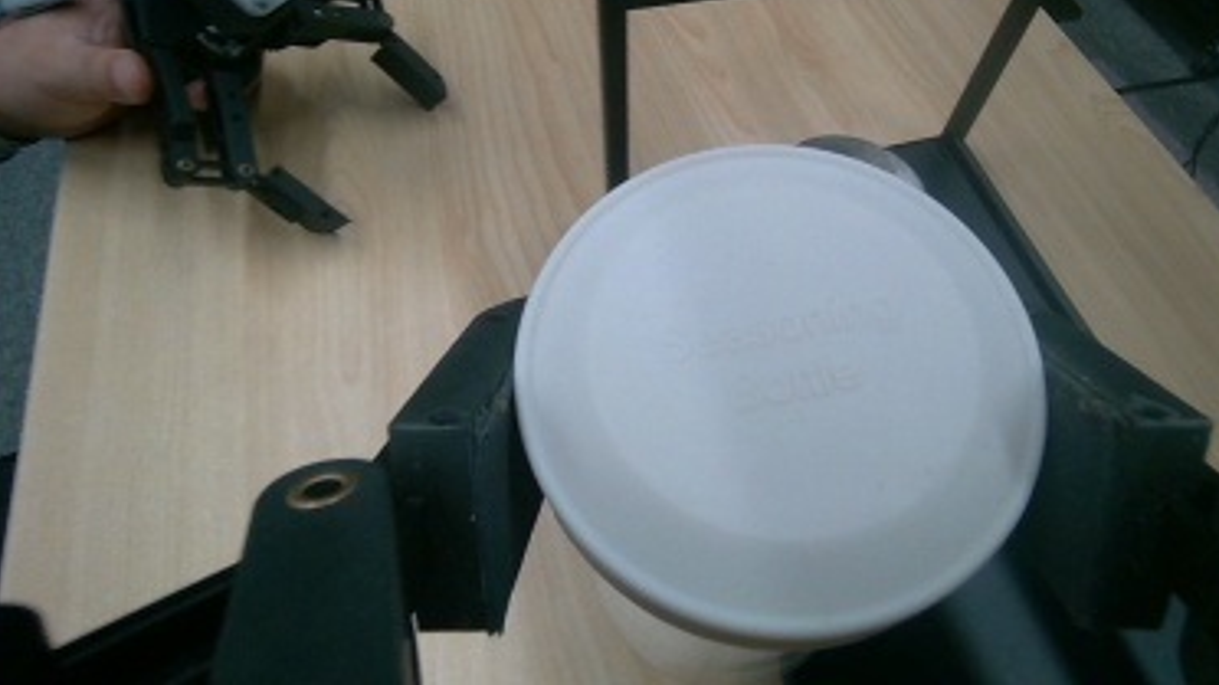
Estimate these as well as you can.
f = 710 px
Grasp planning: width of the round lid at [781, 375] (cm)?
6.0
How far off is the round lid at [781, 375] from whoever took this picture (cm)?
8.1
